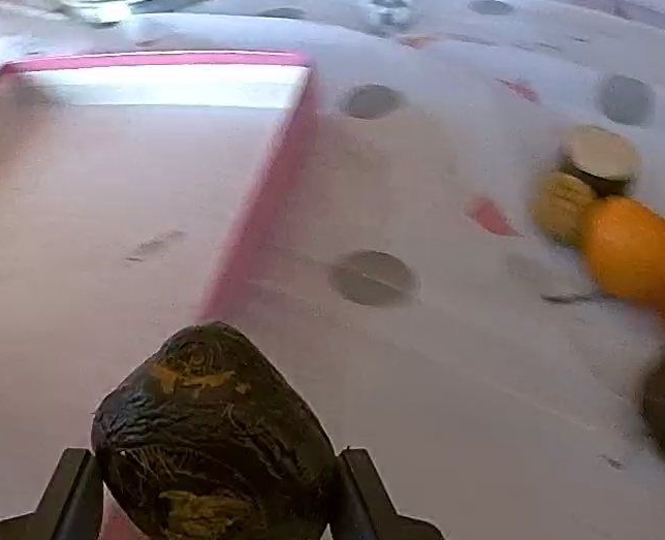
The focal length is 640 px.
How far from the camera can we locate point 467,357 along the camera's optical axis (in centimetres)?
21.0

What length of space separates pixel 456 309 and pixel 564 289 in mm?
46

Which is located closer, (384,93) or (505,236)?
(505,236)

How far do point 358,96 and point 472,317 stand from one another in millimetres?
145

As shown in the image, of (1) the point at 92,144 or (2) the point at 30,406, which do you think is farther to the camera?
(1) the point at 92,144

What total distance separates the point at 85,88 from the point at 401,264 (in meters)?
0.208

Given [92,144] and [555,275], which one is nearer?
[555,275]

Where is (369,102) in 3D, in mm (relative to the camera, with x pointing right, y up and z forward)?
(20, 84, 313)

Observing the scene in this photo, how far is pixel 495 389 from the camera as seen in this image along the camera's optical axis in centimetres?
20.1

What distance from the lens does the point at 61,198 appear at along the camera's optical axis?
0.886ft

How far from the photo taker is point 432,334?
0.710ft

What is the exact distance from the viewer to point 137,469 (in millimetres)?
99

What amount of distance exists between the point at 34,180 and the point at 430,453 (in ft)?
0.730

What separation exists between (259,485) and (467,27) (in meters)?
0.351

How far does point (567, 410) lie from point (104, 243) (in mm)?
187

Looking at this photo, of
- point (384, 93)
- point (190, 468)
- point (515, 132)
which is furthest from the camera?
point (384, 93)

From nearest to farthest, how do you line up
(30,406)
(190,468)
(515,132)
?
1. (190,468)
2. (30,406)
3. (515,132)

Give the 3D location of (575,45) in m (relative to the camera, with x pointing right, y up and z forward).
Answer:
(0.156, 0.137, 0.359)

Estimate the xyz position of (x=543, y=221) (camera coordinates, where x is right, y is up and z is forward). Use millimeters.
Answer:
(86, 20, 247)

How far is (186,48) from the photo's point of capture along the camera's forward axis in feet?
1.185

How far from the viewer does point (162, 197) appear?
0.873 ft

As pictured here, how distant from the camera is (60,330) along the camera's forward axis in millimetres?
216

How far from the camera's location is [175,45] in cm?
36.4
